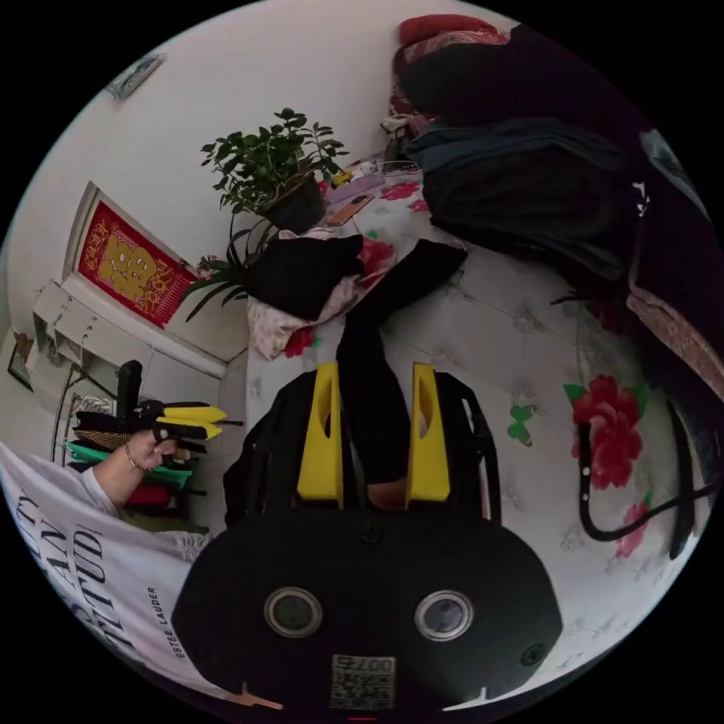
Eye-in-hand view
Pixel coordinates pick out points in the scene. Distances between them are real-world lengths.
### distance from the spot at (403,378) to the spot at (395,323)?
Around 8.9 centimetres.

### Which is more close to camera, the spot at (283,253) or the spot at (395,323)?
The spot at (395,323).

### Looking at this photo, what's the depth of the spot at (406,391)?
Around 25.3 centimetres.

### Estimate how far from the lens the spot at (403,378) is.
Around 26.1 centimetres.

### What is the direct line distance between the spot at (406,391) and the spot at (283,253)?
Around 34.3 centimetres.

